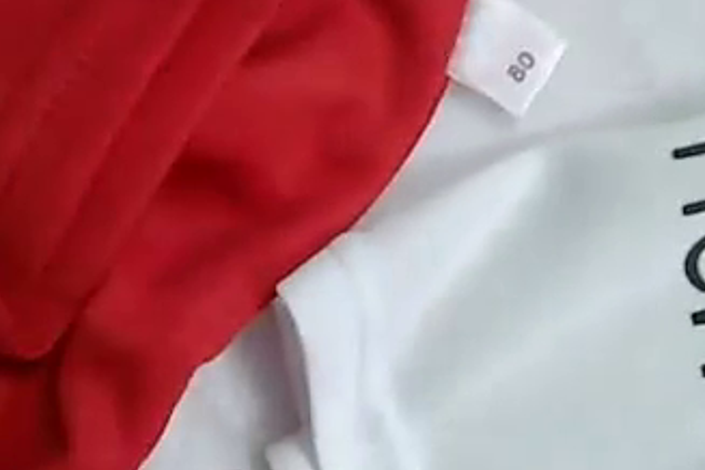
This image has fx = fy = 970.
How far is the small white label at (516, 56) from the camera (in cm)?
16.0
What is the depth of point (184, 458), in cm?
18.5
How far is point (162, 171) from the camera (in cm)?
15.0
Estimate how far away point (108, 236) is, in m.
0.155
